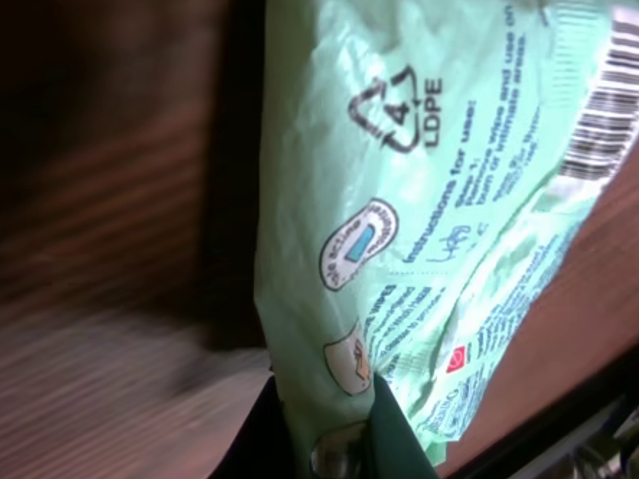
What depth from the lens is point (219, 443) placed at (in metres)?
0.126

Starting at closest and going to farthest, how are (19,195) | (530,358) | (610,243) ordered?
(19,195) < (610,243) < (530,358)

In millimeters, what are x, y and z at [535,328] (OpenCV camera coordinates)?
(91, 37, 197)

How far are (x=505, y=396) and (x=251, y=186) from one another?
0.690 ft

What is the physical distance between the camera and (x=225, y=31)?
0.060 meters

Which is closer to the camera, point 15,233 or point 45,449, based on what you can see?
point 15,233

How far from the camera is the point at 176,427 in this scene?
111 millimetres

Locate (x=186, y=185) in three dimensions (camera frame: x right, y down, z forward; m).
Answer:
(-0.020, -0.008, 0.072)

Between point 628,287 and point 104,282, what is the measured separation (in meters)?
0.242

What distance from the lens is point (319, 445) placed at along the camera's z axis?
2.68 inches

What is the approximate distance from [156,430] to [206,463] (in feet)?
0.094

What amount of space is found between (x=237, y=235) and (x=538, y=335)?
170 mm

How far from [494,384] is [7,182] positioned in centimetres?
21.0

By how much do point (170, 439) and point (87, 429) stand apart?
0.075ft

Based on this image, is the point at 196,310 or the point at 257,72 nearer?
the point at 257,72

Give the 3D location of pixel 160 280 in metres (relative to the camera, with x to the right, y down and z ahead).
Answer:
(-0.027, 0.007, 0.081)

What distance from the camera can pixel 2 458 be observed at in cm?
8.8

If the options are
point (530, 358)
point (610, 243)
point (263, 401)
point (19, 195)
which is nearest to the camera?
point (19, 195)

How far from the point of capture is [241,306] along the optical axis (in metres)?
0.095

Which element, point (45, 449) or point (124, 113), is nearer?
point (124, 113)

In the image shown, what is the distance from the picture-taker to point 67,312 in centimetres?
7.5

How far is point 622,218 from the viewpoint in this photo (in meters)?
0.170

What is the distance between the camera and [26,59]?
52 millimetres
